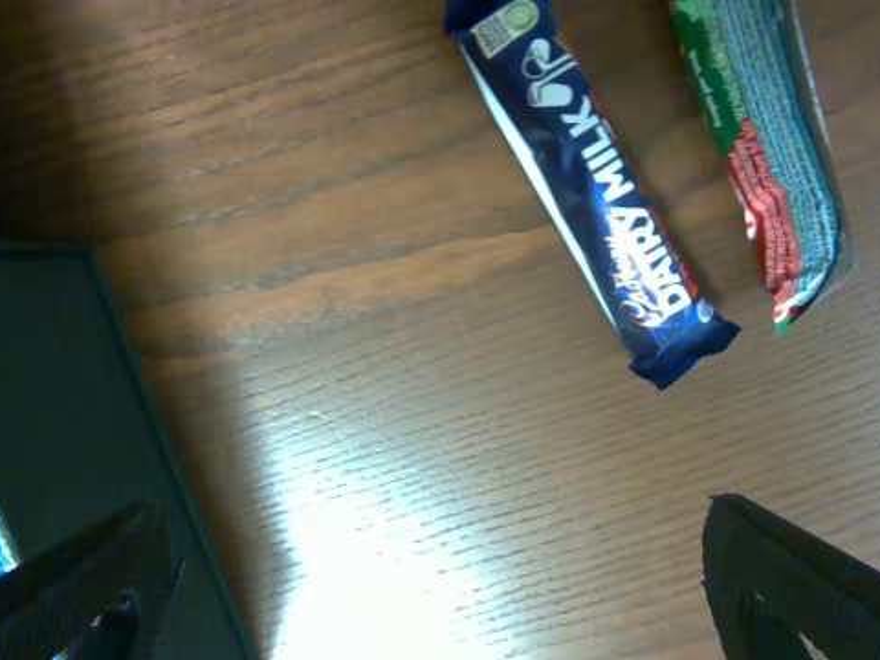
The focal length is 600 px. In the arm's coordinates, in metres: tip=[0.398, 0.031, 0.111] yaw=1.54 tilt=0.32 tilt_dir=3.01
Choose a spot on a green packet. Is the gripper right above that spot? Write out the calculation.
Green packet: at (741, 39)
Where the gripper would land: (419, 384)
Error right in the picture ~ 0.096 m
Error up in the picture ~ 0.112 m
Picture right, in the arm's axes = (cos(yaw), sin(yaw)) = (cos(1.54), sin(1.54)) = (0.031, 1.000)
Picture up, in the arm's axes = (-sin(yaw), cos(yaw)) = (-1.000, 0.031)
Move = error right * picture right + error up * picture up = 0.096 * (0.031, 1.000) + 0.112 * (-1.000, 0.031) = (-0.109, 0.099) m
Goal = tip + move = (0.398, 0.031) + (-0.109, 0.099) = (0.289, 0.130) m
Length of the move = sqrt((-0.109)**2 + 0.099**2) = 0.147 m
Lined up (within 0.02 m)? 0.147 >= 0.02, so no
